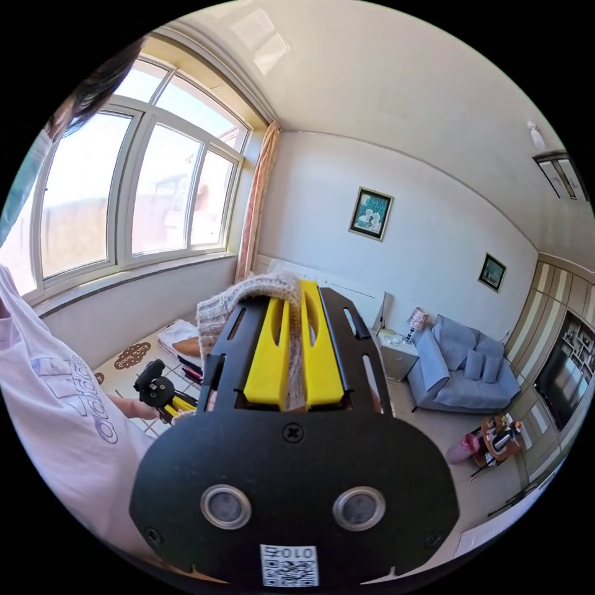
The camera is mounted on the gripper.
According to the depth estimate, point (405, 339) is 2.5m from the camera.
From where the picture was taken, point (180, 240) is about 1.7m away.
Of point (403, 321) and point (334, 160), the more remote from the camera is point (403, 321).
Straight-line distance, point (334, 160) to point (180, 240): 2.5m.
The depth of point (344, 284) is 2.6m.
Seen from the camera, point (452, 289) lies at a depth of 2.2m.
